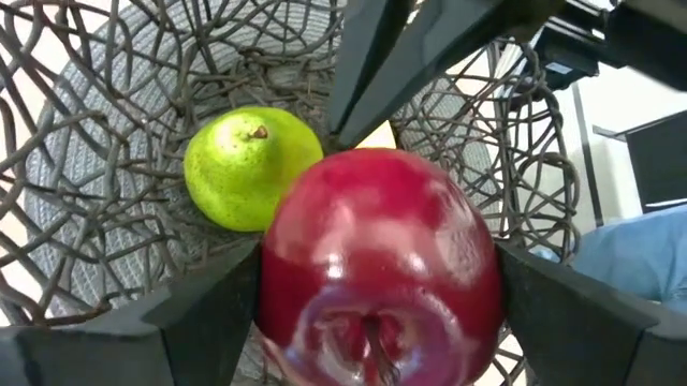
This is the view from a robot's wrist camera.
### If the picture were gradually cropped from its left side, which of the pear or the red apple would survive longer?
the red apple

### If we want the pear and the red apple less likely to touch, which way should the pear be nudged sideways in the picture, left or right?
left

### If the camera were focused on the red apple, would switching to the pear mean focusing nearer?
no

